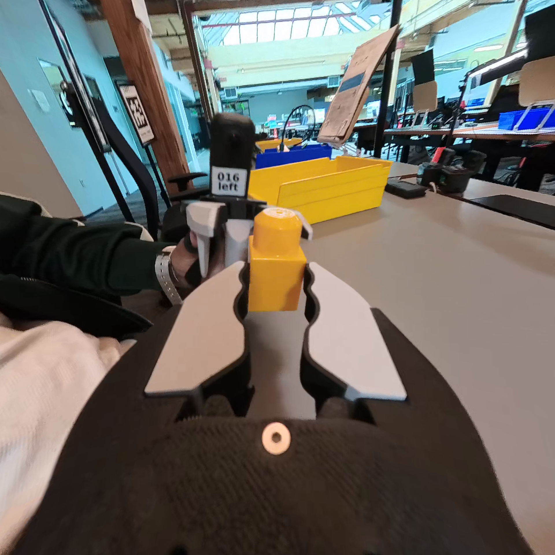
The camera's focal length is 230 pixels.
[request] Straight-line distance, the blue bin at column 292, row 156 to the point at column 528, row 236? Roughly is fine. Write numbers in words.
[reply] seventy centimetres
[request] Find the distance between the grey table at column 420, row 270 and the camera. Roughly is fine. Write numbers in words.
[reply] thirty-four centimetres
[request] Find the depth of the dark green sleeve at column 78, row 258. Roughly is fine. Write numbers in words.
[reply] thirty-one centimetres
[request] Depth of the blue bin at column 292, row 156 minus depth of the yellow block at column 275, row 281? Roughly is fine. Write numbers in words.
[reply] seventy-two centimetres
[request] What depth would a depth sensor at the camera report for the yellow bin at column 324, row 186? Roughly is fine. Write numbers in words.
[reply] forty-eight centimetres
